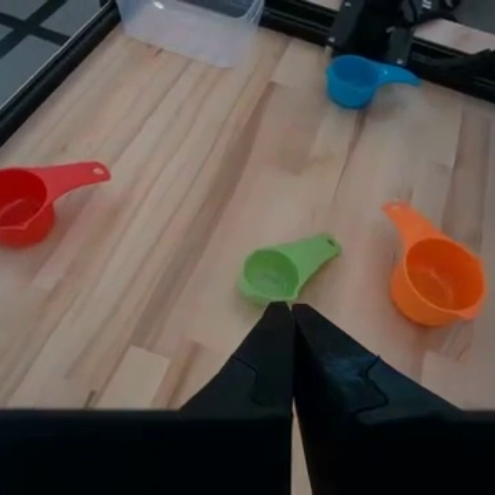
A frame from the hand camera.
**Question:** Would an arrow drawn from the gripper pointing toward the red cup near (13, 194) aim to the left or right?
A: left
B: right
**Answer:** A

**Question:** If the gripper were lined up over the green cup near (282, 266) but meant to reach the red cup near (13, 194), which way should it shift in the image, left or right?
A: right
B: left
**Answer:** B

